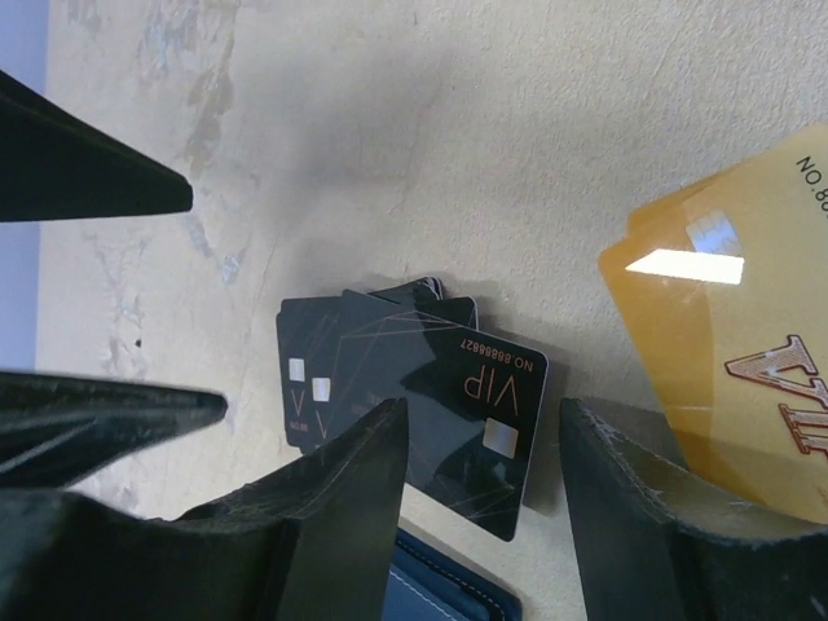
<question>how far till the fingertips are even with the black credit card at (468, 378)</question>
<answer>about 14 millimetres</answer>
